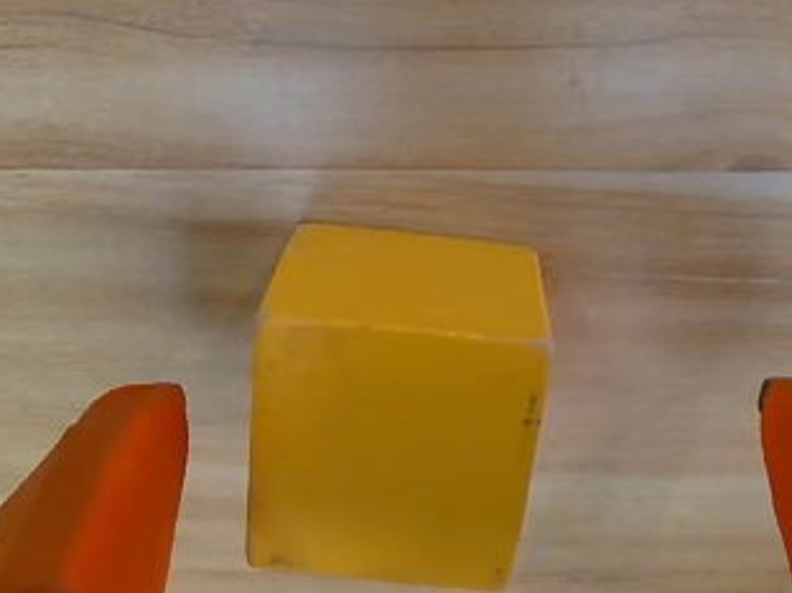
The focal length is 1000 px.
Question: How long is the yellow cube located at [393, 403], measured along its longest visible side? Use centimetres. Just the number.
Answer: 5.3

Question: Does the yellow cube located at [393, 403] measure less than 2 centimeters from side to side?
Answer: nope

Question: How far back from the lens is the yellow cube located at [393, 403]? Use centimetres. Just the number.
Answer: 13.1

